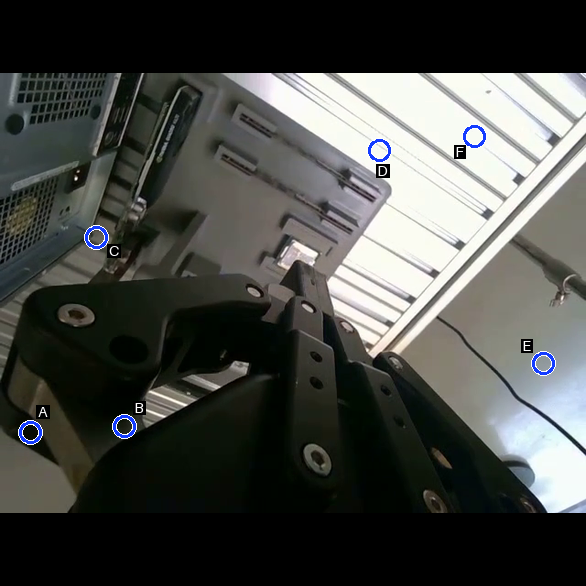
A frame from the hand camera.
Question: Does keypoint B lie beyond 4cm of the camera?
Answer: yes

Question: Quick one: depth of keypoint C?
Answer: 37.6cm

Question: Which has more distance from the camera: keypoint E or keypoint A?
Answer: keypoint E

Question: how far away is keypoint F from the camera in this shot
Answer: 32.0cm

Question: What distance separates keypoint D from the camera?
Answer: 32.8cm

